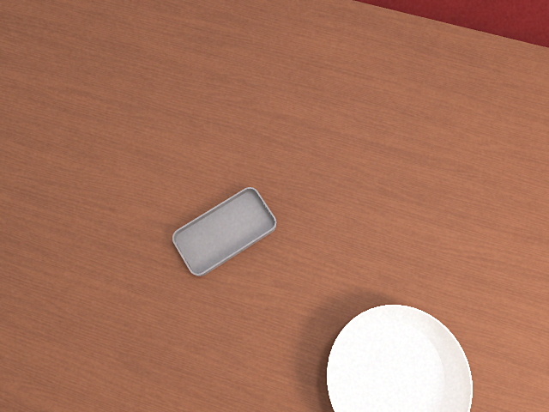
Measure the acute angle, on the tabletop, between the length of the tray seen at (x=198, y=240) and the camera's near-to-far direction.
59 degrees
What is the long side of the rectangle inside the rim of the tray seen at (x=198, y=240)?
4 in
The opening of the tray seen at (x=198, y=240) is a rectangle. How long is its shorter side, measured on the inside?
2 in
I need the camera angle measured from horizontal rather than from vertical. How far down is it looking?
74 degrees
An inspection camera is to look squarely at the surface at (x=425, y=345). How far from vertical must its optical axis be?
0 degrees
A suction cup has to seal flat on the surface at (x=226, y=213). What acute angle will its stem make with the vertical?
0 degrees
